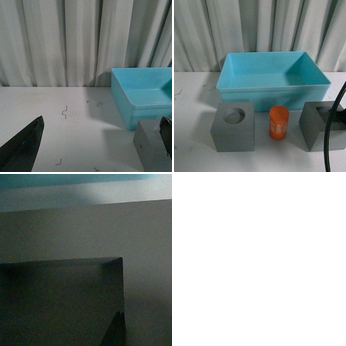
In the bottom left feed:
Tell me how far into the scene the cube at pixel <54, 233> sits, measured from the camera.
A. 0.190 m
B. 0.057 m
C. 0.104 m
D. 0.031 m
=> C.
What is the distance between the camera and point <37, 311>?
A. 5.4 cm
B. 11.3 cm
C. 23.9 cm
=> B.
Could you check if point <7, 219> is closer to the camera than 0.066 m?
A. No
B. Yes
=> A.
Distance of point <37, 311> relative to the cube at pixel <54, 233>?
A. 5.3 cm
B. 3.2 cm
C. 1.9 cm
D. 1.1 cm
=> B.
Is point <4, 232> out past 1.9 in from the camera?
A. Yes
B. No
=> A.
